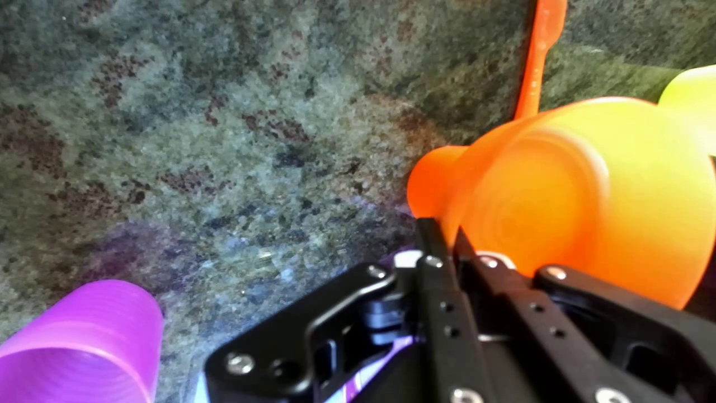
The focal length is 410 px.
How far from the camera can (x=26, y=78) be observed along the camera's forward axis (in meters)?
0.21

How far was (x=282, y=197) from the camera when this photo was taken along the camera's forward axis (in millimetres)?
261

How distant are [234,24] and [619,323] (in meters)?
0.23

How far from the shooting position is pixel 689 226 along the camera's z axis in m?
0.17

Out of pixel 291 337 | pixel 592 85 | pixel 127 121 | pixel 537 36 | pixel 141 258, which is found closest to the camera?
pixel 291 337

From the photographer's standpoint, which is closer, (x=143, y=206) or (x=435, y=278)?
(x=435, y=278)

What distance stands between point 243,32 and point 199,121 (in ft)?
0.18

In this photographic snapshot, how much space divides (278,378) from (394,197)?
203mm

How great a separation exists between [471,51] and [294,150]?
0.13 m

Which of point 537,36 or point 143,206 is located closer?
point 143,206

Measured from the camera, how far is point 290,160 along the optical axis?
256 mm

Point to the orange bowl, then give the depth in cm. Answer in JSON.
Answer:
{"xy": [582, 195], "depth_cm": 19.6}

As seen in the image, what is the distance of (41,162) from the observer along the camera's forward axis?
22.2 cm

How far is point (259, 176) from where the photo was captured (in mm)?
254

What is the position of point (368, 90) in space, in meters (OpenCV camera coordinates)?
(0.004, -0.070, 0.257)

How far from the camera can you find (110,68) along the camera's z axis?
0.22 meters

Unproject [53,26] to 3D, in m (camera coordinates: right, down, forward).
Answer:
(-0.156, -0.090, 0.208)

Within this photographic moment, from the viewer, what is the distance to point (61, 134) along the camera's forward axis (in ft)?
0.73
